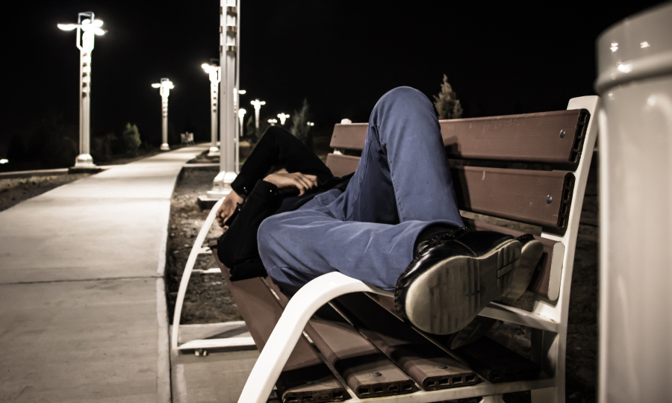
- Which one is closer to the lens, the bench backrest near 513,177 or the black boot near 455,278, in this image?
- The black boot is the nearer one.
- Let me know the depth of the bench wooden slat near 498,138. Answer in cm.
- 211.5 centimetres or so.
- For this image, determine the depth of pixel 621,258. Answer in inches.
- The depth is 37.0 inches.
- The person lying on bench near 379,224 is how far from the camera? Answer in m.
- 1.752 metres or so.
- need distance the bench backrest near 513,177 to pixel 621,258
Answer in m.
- The distance is about 1.054 metres.
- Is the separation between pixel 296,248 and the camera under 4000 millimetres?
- yes
